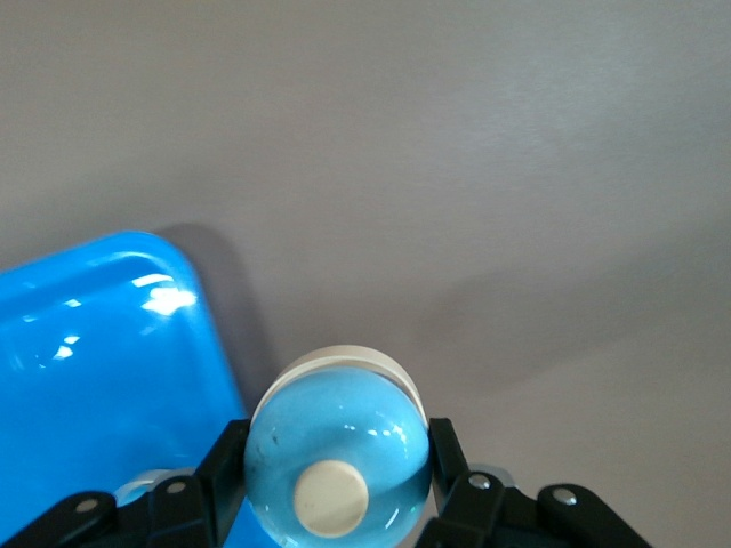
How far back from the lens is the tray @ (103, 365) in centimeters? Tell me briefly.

Approximately 27.5 centimeters.

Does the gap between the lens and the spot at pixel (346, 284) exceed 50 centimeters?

No

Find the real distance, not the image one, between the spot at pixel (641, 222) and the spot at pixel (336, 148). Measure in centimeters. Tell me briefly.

The distance is about 17.5 centimeters.

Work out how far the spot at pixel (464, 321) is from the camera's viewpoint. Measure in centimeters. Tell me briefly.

It's 25.7 centimeters away.

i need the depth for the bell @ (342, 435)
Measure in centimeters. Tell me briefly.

It's 11.9 centimeters away.

